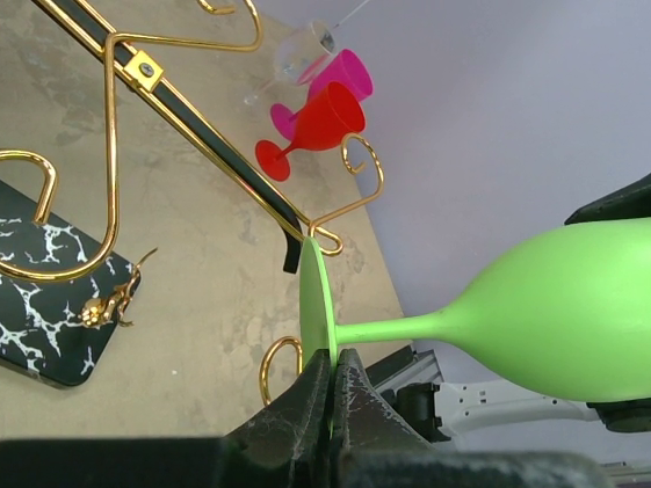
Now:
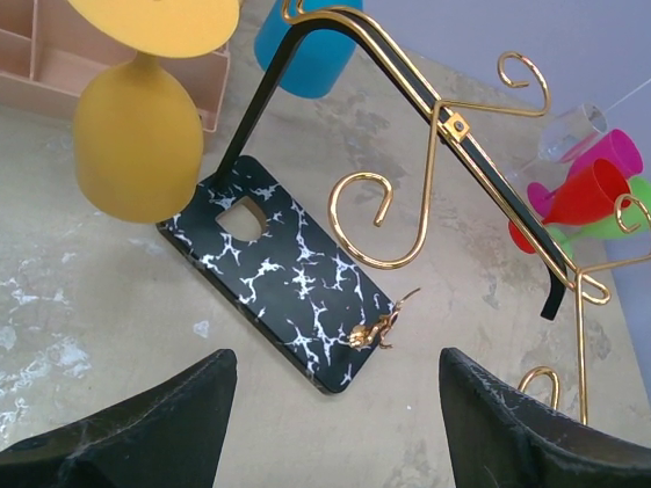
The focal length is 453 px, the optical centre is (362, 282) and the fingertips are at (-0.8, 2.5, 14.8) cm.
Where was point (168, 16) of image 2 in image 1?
out of view
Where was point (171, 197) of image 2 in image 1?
out of view
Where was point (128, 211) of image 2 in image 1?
out of view
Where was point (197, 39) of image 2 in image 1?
out of view
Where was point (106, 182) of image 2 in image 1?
out of view
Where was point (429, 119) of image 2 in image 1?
[102, 60]
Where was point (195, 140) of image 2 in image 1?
out of view
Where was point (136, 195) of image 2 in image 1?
out of view
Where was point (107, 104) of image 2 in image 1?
out of view
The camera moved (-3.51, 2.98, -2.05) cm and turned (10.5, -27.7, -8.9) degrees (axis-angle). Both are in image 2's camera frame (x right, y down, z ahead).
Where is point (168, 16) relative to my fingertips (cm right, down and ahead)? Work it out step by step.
Same point in image 1: out of view, so can't triangulate
Estimated depth ≈ 19.2 cm
Right of the camera ≈ -8.3 cm
Down from the camera ≈ -11.5 cm
From the fingertips = (right, down, depth) - fingertips = (-8.3, -11.5, 19.2) - (-0.8, 2.5, 14.8) = (-7.5, -14.0, 4.4) cm
Between the fingers? no
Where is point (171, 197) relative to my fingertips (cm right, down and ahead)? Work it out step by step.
Same point in image 1: out of view, so can't triangulate
Estimated depth ≈ 31.2 cm
Right of the camera ≈ -13.3 cm
Down from the camera ≈ -5.9 cm
From the fingertips = (right, down, depth) - fingertips = (-13.3, -5.9, 31.2) - (-0.8, 2.5, 14.8) = (-12.5, -8.4, 16.4) cm
Between the fingers? no
